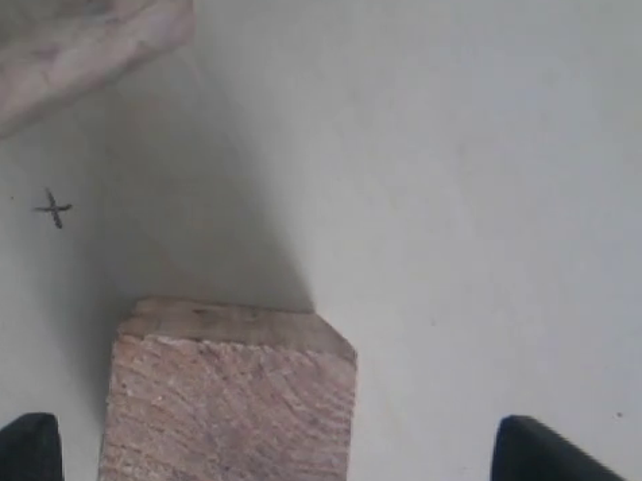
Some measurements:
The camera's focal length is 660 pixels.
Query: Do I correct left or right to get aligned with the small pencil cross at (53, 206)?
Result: left
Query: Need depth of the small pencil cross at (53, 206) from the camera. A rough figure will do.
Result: 17 centimeters
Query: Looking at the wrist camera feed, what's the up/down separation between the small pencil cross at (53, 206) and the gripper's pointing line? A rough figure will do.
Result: 3 centimeters up
